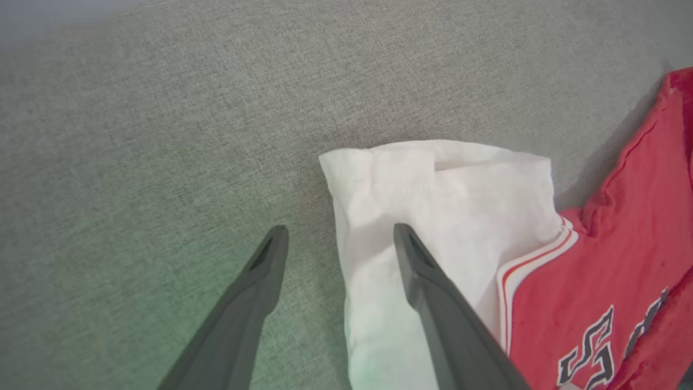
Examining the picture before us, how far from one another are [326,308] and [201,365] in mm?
78

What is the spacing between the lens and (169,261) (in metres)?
0.107

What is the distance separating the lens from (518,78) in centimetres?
19.1

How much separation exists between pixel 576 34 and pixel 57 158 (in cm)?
37.4

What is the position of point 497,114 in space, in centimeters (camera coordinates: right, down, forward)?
(10.2, -6.3, 17.8)

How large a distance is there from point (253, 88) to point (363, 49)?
6.7cm

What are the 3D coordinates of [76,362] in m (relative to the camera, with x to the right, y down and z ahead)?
(-0.103, 0.060, 0.094)

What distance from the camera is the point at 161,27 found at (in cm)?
11.5

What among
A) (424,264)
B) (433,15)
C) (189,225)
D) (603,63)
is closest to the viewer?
(424,264)

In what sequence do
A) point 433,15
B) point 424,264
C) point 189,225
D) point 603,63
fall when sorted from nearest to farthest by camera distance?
1. point 424,264
2. point 189,225
3. point 433,15
4. point 603,63

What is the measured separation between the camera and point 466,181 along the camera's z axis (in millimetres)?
125

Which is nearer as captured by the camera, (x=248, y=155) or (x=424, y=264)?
(x=424, y=264)

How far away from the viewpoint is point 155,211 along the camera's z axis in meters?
0.107

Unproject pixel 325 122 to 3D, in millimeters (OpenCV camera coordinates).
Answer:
(-11, -43, 136)

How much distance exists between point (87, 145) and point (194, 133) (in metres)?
0.040

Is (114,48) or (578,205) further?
(578,205)

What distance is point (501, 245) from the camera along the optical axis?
0.437 ft

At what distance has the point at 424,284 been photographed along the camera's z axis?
0.245ft

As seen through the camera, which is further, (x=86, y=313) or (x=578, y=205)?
(x=578, y=205)

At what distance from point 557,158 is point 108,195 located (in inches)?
10.85

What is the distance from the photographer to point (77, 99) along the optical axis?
0.102m

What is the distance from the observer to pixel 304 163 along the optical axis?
130 millimetres

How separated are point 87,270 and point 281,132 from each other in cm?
9.6
